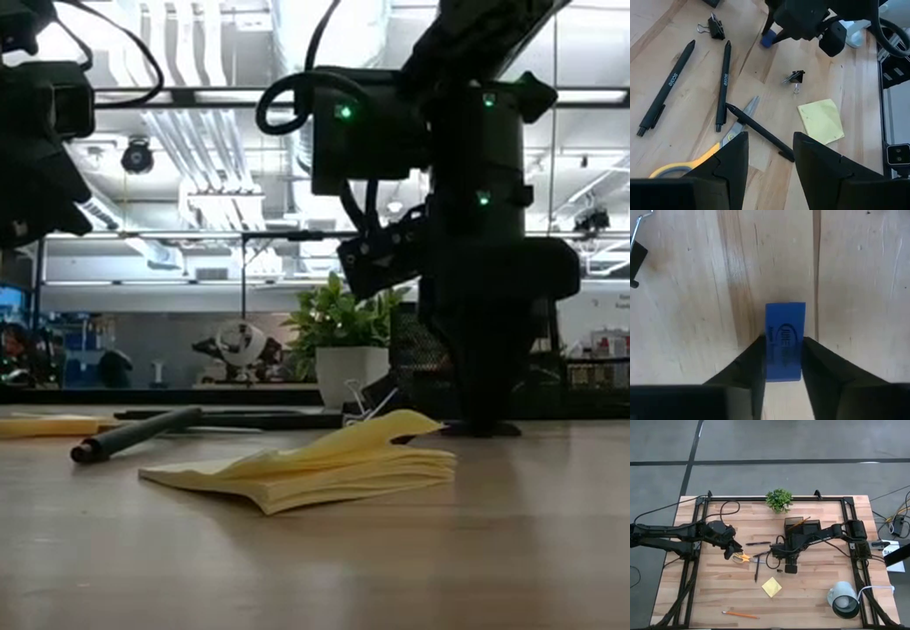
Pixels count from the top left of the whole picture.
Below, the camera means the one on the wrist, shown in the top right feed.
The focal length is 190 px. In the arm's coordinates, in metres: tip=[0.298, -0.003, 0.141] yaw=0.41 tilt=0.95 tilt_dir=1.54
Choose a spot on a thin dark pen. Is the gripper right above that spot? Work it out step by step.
Thin dark pen: at (759, 131)
Going straight down, the gripper lands at: (702, 171)
Gap right in the image ≈ 0.069 m
Gap up in the image ≈ 0.056 m
Image right, in the arm's axes = (cos(yaw), sin(yaw)) = (cos(0.41), sin(0.41)) = (0.917, 0.399)
Image up, in the arm's axes = (-sin(yaw), cos(yaw)) = (-0.399, 0.917)
Move = gap right × image right + gap up × image up = 0.069 × (0.917, 0.399) + 0.056 × (-0.399, 0.917) = (0.041, 0.079) m
Goal = tip + move = (0.298, -0.003) + (0.041, 0.079) = (0.339, 0.076) m
Distance to move = √(0.041² + 0.079²) = 0.089 m
Lined up (within 0.02 m)? 0.089 ≥ 0.02, so no
